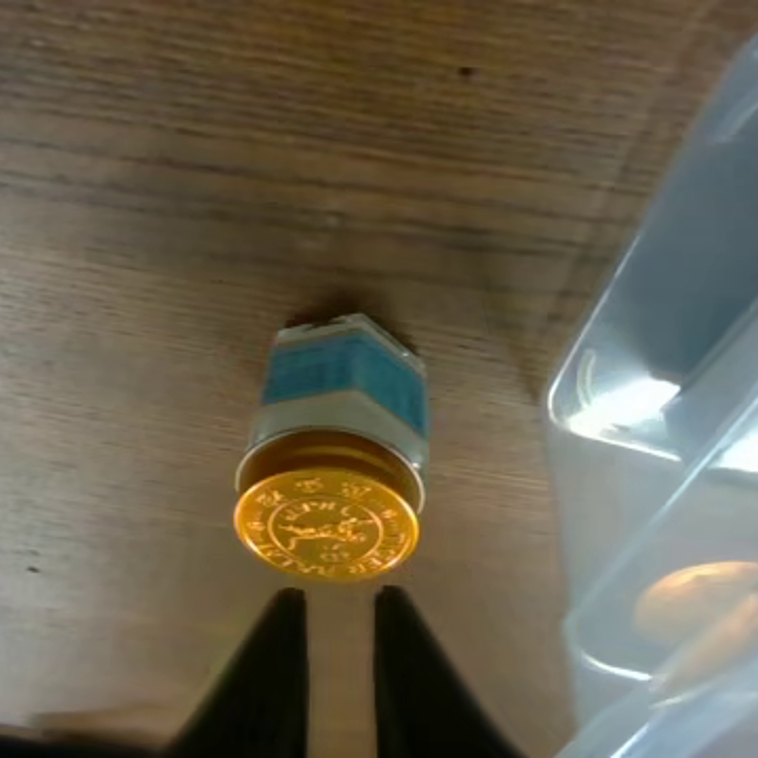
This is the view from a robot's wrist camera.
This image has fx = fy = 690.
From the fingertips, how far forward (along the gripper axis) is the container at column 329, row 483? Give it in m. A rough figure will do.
0.04 meters
